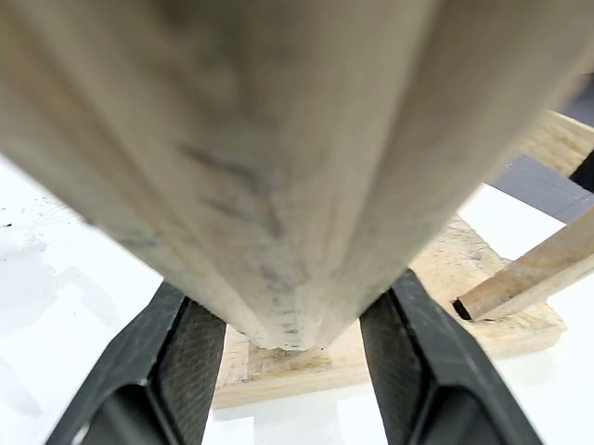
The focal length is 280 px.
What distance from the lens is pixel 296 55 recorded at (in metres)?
0.025

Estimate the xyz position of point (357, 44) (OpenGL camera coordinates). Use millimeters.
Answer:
(6, 17, -25)

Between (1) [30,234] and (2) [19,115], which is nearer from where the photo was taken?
(2) [19,115]

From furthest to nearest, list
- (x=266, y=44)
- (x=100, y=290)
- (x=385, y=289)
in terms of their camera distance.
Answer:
1. (x=100, y=290)
2. (x=385, y=289)
3. (x=266, y=44)

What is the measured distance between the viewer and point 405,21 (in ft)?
0.083

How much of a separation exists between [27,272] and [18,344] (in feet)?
0.253

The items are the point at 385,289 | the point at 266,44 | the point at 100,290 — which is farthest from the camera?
the point at 100,290

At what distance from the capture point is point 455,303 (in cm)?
17.7

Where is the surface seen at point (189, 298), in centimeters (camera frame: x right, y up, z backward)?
(-2.4, -1.3, -6.6)

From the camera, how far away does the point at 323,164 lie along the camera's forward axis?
0.110 ft

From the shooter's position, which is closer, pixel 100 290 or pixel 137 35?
pixel 137 35

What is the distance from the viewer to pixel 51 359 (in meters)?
0.196

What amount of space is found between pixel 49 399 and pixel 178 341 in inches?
7.56

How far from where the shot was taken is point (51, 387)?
18.2 cm

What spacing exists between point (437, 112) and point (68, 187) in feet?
0.147

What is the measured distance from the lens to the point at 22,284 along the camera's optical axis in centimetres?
24.1

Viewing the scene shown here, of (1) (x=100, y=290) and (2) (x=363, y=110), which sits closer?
(2) (x=363, y=110)

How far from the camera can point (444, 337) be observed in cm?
5.8

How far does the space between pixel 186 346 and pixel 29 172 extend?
4.4 centimetres

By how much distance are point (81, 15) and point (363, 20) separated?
2.6cm

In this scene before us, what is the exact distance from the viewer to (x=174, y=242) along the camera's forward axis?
0.153ft

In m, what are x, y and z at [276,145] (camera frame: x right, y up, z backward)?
(-0.002, 0.011, -0.032)

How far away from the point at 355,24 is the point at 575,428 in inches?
10.28
